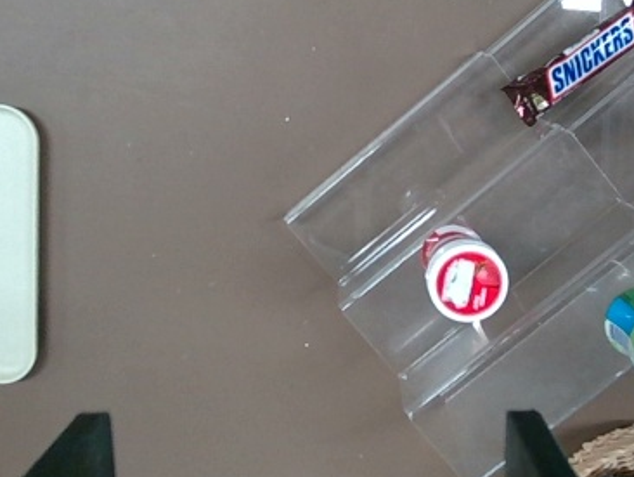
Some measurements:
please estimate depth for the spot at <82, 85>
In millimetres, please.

613

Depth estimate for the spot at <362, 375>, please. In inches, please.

25.3

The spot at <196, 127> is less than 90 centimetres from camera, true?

Yes.

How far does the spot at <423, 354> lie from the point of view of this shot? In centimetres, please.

59.6

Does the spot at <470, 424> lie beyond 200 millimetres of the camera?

Yes.

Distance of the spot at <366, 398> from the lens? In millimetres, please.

647

